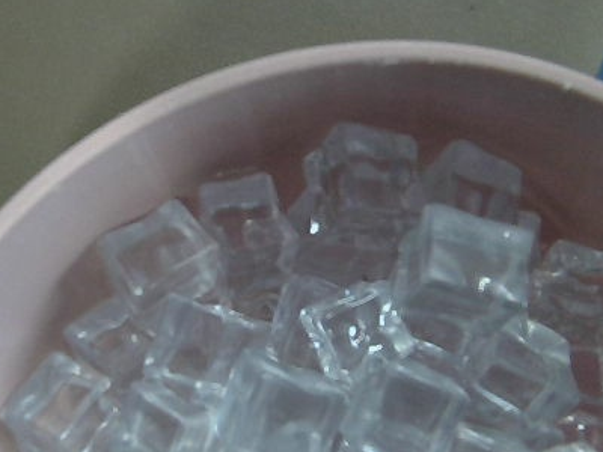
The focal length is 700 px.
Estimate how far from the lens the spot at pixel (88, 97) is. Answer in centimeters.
It's 21.6 centimeters away.

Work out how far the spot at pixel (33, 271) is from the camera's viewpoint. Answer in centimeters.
The depth is 14.6 centimeters.

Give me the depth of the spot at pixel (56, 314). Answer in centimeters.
Roughly 17.0 centimeters.

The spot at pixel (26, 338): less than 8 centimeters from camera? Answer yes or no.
no

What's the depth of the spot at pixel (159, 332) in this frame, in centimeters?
17.3 centimeters.

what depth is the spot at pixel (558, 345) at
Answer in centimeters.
I'd estimate 18.1 centimeters.

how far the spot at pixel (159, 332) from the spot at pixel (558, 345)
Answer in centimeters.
roughly 10.1 centimeters

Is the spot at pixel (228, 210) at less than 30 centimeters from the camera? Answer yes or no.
yes

